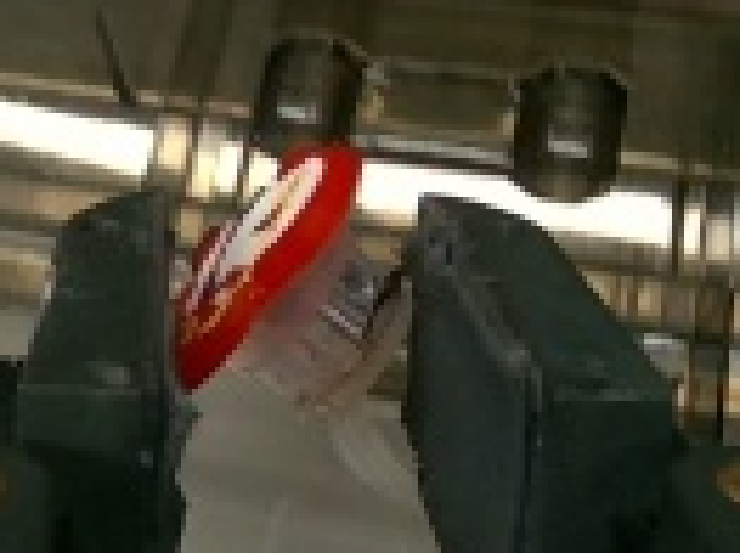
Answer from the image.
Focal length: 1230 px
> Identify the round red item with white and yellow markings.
It is the printed lid of a small clear plastic container.
> Check whether the distance from the camera to point (155, 386) exceeds 100 millimetres. Write 1 for yes and 0 for no.
0
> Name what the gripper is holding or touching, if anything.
A small clear container with a lid
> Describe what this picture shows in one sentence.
A small clear container with a red printed lid sits tilted between two dark gripper jaws, with blurry metal fixtures and bright reflections behind it.
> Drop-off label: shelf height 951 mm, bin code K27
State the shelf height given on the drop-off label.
The shelf height is 951 mm.
> what is distance of the red cap near (268, 268) to the camera
93 millimetres
